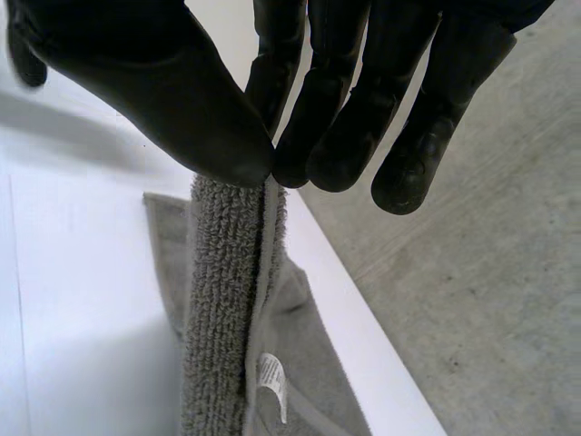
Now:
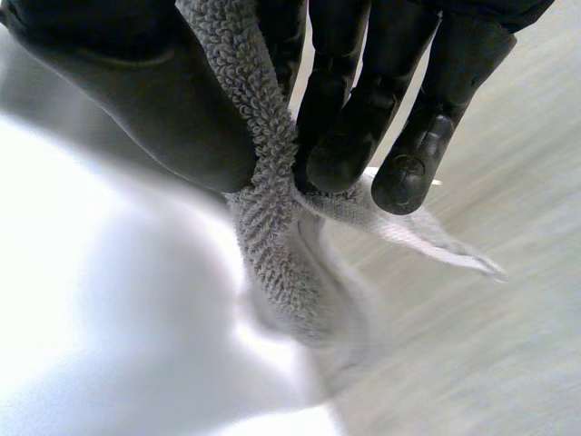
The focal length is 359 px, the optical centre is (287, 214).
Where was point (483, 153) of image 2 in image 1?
[523, 122]
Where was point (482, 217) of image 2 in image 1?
[525, 181]
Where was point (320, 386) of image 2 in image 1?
[388, 340]
